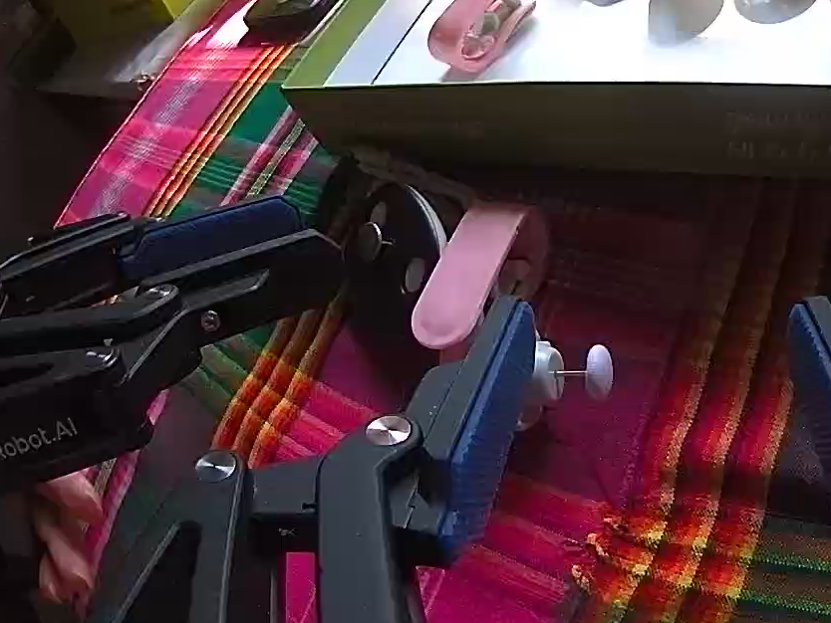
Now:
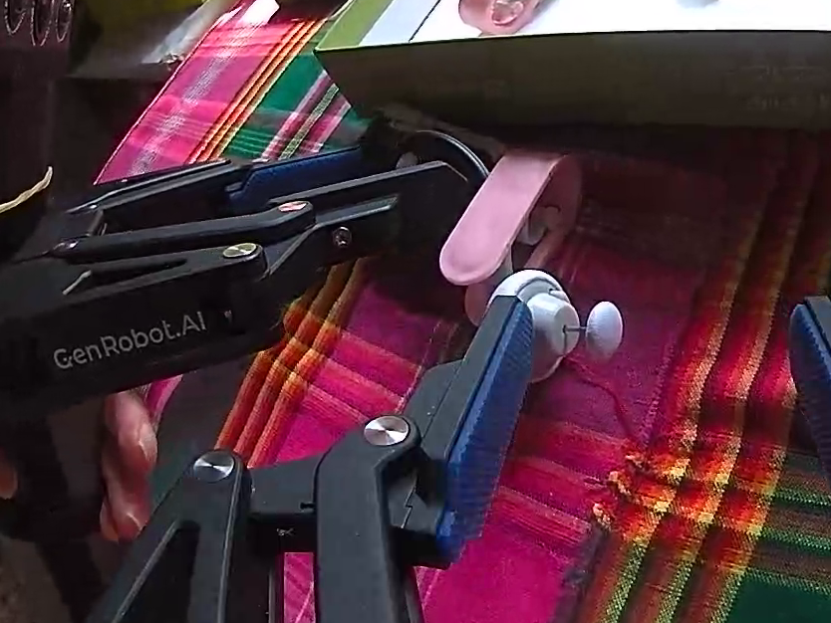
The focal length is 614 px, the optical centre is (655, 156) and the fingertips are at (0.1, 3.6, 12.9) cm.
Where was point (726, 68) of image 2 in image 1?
[702, 119]
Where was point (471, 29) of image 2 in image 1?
[441, 64]
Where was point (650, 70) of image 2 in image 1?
[623, 119]
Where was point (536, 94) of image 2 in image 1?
[508, 135]
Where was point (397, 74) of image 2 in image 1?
[364, 111]
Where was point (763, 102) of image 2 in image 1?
[740, 147]
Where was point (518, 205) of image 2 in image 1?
[488, 261]
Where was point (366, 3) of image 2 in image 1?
[334, 32]
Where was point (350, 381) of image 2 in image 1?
[324, 434]
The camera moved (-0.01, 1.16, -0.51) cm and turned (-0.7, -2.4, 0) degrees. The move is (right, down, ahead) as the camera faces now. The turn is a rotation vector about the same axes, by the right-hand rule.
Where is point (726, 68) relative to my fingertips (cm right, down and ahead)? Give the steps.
In image 1: (702, 119)
Lens distortion: small
Corrected for the turn = (702, 119) rotated by (0.7, 2.4, 0) degrees = (728, 111)
Parallax in y = 111 - 68 = 43 px
Pixels from centre = 111 - 156 = -45 px
Depth = (focal length * move down - pixels from centre * move ahead) / parallax = (614 * 1.16 - (-45) * (-0.51)) / 43 = (712.24 - 22.95) / 43 = 689.29 / 43 = 16.0 cm
Right of the camera = (x - centre x) * depth / focal length = (726 - 655) * 16.0 / 614 = 1.9 cm
Down from the camera = (y - centre y) * depth / focal length = (68 - 156) * 16.0 / 614 = -2.3 cm
Offset = (right, down, depth) - fingertips = (1.9, -2.3, 16.0) - (0.1, 3.6, 12.9) = (1.8, -5.9, 3.1) cm
Between the fingers? no
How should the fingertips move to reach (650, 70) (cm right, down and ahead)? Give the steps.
In image 1: (623, 119)
Lens distortion: small
Corrected for the turn = (623, 119) rotated by (0.7, 2.4, 0) degrees = (649, 112)
Parallax in y = 112 - 70 = 42 px
Pixels from centre = 112 - 156 = -44 px
Depth = (focal length * move down - pixels from centre * move ahead) / parallax = (614 * 1.16 - (-44) * (-0.51)) / 42 = (712.24 - 22.44) / 42 = 689.8 / 42 = 16.4 cm
Right of the camera = (x - centre x) * depth / focal length = (650 - 655) * 16.4 / 614 = -0.1 cm
Down from the camera = (y - centre y) * depth / focal length = (70 - 156) * 16.4 / 614 = -2.3 cm
Offset = (right, down, depth) - fingertips = (-0.1, -2.3, 16.4) - (0.1, 3.6, 12.9) = (-0.2, -5.9, 3.5) cm
Between the fingers? no
